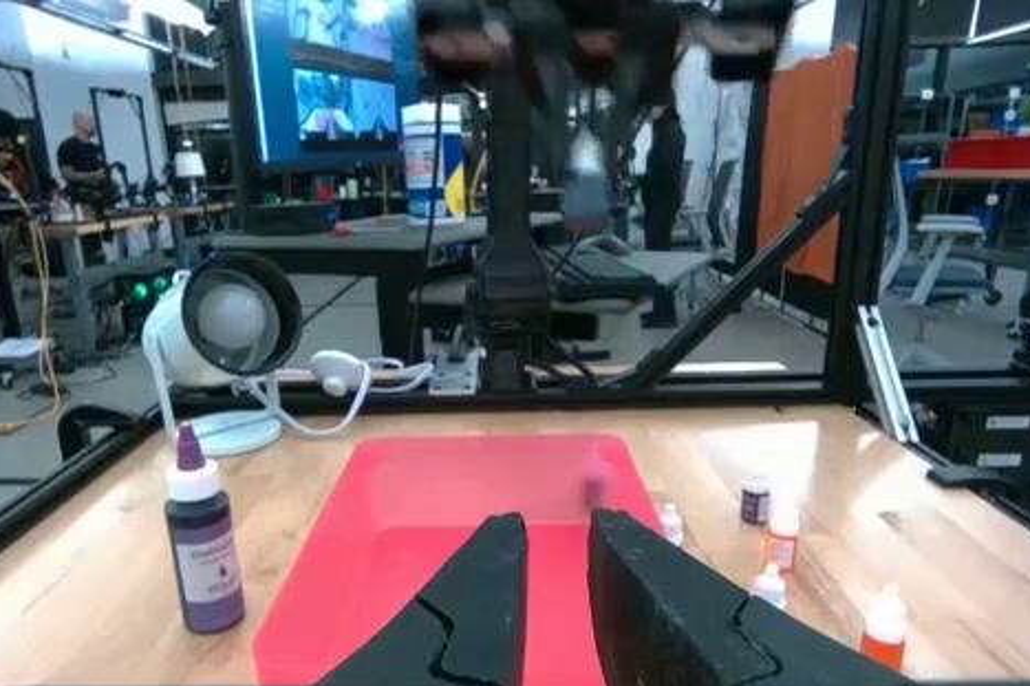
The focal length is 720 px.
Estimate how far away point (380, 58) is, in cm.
180.7
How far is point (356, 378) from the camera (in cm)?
80.1
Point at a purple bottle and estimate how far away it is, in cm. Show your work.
Pixel: (201, 530)
Edge pixels: (183, 422), (217, 631)
Apparent span = √((217 - 183)² + (631 - 422)²) = 212 px
Real span ≈ 12.1 cm
Distance = focal length · real span / apparent span = 720 · 12.1 / 212 = 41.1 cm
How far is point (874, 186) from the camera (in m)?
0.716
